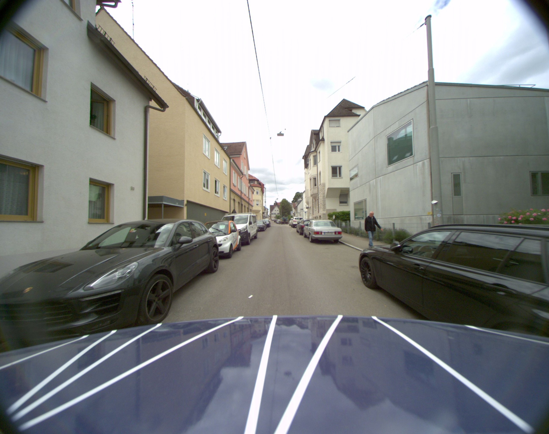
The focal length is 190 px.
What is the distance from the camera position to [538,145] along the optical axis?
377 inches

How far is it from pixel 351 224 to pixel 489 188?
9904mm

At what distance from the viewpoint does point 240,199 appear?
27490mm

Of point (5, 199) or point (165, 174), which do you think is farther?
point (165, 174)

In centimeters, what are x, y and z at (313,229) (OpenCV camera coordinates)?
(228, 64, 1170)

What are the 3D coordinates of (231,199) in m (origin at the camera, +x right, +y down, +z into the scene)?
(-5.19, -2.29, 22.60)

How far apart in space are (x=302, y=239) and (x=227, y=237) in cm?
757

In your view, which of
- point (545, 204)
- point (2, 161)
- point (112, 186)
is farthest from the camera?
point (545, 204)

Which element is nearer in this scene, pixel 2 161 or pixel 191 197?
pixel 2 161

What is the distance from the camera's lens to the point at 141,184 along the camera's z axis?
7.84 m

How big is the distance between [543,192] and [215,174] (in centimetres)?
2247

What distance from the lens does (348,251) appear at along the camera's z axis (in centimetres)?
958

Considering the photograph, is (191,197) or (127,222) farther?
(191,197)

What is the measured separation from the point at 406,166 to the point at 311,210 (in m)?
24.2

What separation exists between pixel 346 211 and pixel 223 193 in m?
13.5

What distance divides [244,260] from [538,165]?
49.3ft

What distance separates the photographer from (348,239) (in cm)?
1321

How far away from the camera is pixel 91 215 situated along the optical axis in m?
6.19

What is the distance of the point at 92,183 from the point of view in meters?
5.82

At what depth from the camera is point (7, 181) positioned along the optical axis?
423 centimetres

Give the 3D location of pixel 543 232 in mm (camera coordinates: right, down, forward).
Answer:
(8012, 410, 5774)

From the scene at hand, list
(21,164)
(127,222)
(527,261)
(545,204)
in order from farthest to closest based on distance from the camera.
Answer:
(545,204) → (127,222) → (21,164) → (527,261)

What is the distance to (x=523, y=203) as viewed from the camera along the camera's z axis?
31.2ft
